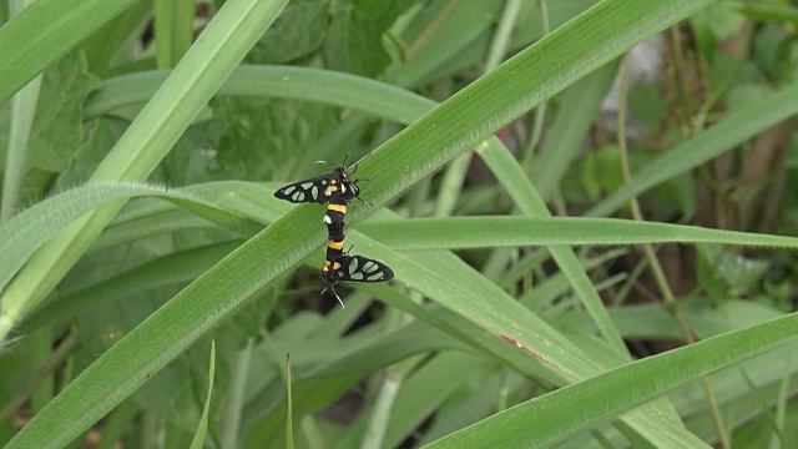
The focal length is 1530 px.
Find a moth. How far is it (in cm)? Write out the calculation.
Position in the image: (353, 271)
Endpoints: (322, 273), (392, 270)
Size in the image = √((392 − 322)² + (273 − 270)²) = 70 px
Real size ≈ 1.5 cm
Distance = focal length × real size ÷ size in the image = 1530 × 1.5 ÷ 70 = 32.8 cm
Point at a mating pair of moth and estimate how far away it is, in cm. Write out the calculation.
Position in the image: (334, 222)
Endpoints: (317, 161), (359, 281)
Size in the image = √((359 − 317)² + (281 − 161)²) = 127 px
Real size ≈ 2.7 cm
Distance = focal length × real size ÷ size in the image = 1530 × 2.7 ÷ 127 = 32.5 cm
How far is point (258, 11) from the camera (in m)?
0.355
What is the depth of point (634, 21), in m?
0.286
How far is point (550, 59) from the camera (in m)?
0.287
